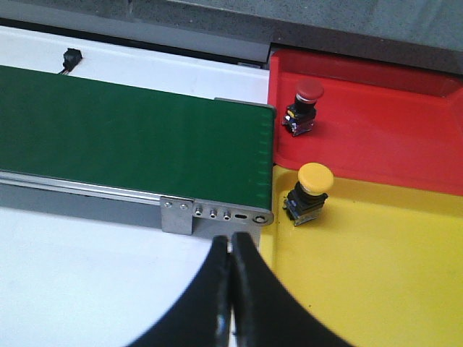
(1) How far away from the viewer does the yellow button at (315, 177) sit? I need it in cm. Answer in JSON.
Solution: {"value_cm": 37.1}
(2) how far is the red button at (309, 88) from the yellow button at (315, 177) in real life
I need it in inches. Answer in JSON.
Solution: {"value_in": 5.7}
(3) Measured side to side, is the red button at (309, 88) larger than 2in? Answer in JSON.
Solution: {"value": false}
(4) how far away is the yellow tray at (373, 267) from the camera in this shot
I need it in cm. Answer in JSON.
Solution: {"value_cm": 39.4}
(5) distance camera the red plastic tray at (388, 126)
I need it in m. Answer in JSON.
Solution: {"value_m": 0.545}
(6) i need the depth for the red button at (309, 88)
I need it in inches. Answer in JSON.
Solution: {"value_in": 18.2}
